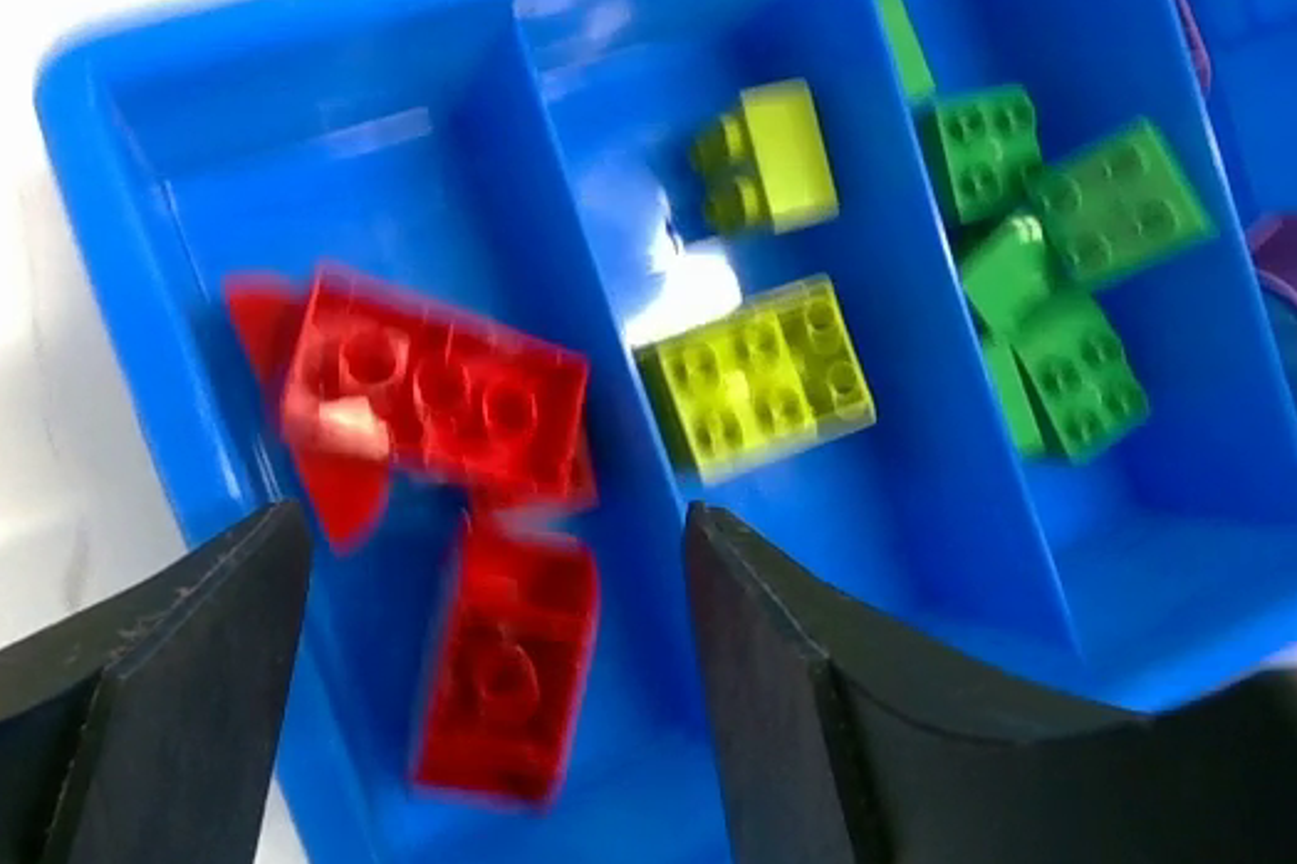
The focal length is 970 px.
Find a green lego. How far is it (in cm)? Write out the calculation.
Pixel: (1117, 206)
Edge pixels: (1089, 150), (1147, 265)
Size in the image = sqrt((1147 - 1089)**2 + (265 - 150)**2) = 129 px
Actual size ~ 3.3 cm
Distance = focal length * actual size / size in the image = 970 * 3.3 / 129 = 24.8 cm
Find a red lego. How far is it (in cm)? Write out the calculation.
Pixel: (513, 652)
Edge pixels: (484, 797), (536, 537)
Size in the image = sqrt((536 - 484)**2 + (797 - 537)**2) = 265 px
Actual size ~ 5.7 cm
Distance = focal length * actual size / size in the image = 970 * 5.7 / 265 = 20.9 cm
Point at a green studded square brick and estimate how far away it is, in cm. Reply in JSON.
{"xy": [1090, 402], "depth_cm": 27.2}
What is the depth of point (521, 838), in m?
0.23
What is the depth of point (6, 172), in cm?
23.1
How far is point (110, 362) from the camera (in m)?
0.24
